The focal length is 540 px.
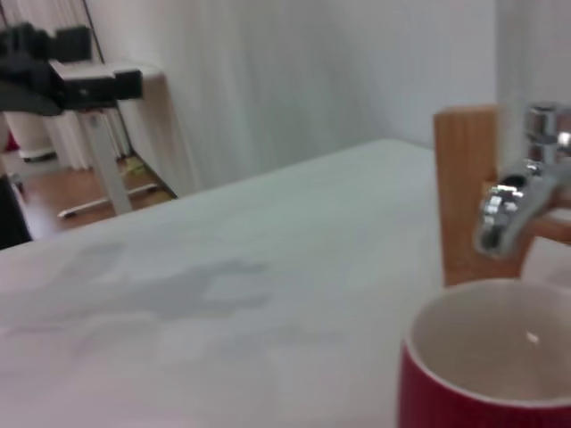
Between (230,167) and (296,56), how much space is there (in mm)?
631

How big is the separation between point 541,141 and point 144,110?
97.10 inches

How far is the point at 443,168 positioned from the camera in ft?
1.042

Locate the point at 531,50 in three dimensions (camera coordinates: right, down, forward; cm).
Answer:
(10.3, -7.1, 23.4)

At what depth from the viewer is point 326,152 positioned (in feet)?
3.205

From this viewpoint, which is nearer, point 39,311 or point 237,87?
point 39,311

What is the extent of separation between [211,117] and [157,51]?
1.697 feet

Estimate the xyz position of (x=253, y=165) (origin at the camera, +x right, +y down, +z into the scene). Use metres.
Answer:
(-0.095, -0.130, 1.364)

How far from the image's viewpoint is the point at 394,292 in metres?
0.405

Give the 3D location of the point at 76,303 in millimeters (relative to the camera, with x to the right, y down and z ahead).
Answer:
(-184, 75, 467)

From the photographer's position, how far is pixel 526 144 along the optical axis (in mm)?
214

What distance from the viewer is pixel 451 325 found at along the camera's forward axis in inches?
8.91

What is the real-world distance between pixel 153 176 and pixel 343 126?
2175 mm

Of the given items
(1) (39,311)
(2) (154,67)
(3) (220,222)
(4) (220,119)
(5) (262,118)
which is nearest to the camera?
(1) (39,311)

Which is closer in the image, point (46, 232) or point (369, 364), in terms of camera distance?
point (369, 364)

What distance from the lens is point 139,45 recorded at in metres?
2.169

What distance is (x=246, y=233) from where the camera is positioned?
0.547 meters

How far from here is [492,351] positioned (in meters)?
0.223

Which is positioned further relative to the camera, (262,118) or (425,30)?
(262,118)

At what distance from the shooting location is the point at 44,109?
0.331 m

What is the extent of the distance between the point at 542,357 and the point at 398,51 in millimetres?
559

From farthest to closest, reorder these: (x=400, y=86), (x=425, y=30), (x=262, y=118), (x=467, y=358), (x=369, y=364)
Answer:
(x=262, y=118), (x=400, y=86), (x=425, y=30), (x=369, y=364), (x=467, y=358)
